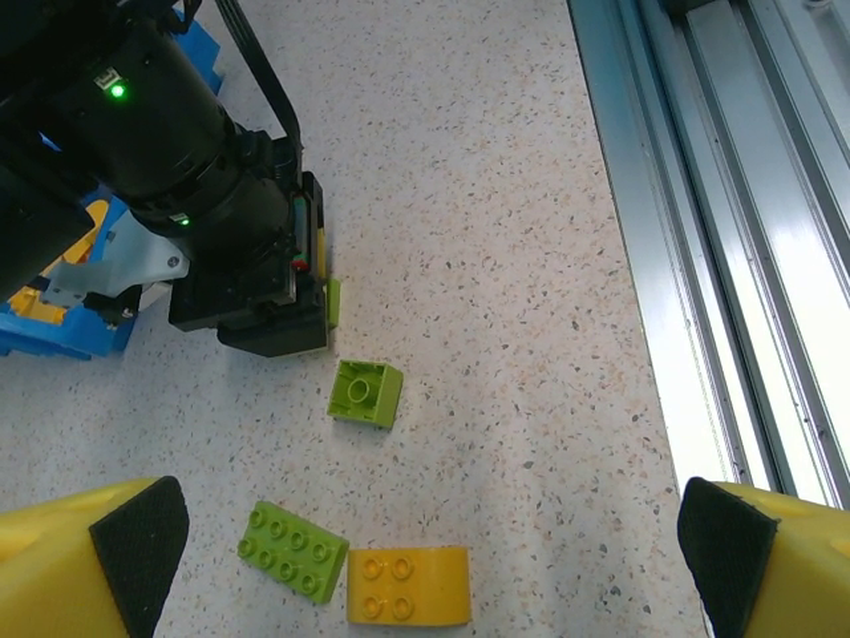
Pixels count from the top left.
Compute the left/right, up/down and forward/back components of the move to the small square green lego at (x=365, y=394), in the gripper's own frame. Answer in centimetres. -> 3.6 cm to the left, 8.9 cm down, 16.0 cm forward
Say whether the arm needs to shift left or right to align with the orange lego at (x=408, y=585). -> left
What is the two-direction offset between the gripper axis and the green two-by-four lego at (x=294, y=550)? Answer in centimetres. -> 7.4 cm to the left, 16.4 cm down
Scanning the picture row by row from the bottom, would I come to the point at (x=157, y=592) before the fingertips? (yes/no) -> yes
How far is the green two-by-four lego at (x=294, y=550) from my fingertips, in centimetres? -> 21.6 cm
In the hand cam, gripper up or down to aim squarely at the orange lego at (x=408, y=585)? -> down
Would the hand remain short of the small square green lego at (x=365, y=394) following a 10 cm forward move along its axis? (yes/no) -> yes
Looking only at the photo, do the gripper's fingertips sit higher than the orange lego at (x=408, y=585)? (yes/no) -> yes
